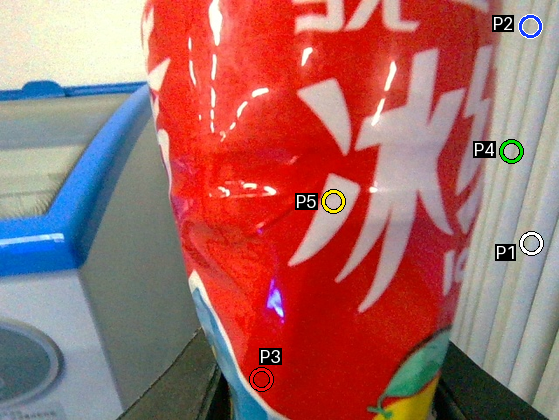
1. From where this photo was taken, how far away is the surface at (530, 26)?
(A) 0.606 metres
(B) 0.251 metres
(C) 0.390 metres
(C) 0.390 metres
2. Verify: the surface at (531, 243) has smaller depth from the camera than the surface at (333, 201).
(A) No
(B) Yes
(A) No
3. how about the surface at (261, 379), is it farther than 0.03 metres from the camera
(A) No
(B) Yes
(B) Yes
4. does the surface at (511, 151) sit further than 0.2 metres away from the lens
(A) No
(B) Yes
(B) Yes
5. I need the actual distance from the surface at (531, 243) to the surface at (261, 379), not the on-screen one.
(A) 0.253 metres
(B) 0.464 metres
(B) 0.464 metres
